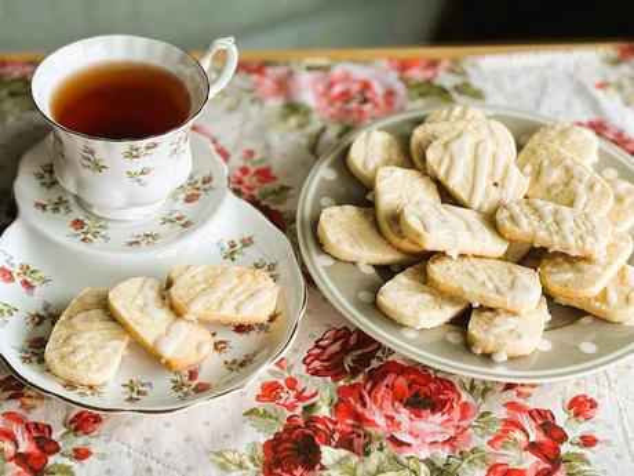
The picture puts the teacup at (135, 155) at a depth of 62.8 cm.
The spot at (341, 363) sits 63.2 cm from the camera.
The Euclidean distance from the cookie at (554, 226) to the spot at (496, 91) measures 20.2 cm.
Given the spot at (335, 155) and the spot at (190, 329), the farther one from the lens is the spot at (335, 155).
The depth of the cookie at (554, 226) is 62.8 cm.
